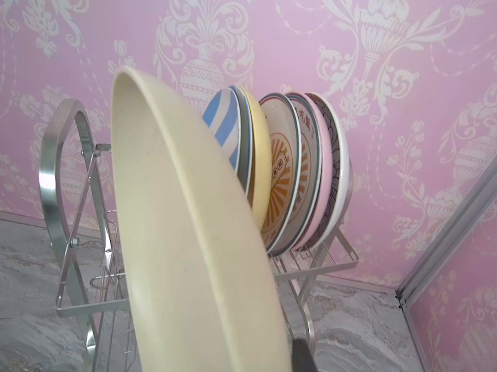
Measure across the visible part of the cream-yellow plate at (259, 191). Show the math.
Real size ≈ 12.2 cm
Opposite edges: (252, 95), (264, 222)
Apparent size = √((264 - 252)² + (222 - 95)²) = 128 px
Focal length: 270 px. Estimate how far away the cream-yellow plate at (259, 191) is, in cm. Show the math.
Depth = focal length · real size / apparent size = 270 · 12.2 / 128 = 25.7 cm
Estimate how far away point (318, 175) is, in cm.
28.0
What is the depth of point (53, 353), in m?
0.47
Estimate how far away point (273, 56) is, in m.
0.47
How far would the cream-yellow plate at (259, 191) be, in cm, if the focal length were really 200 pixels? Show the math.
Depth = focal length · real size / apparent size = 200 · 12.2 / 128 = 19.1 cm
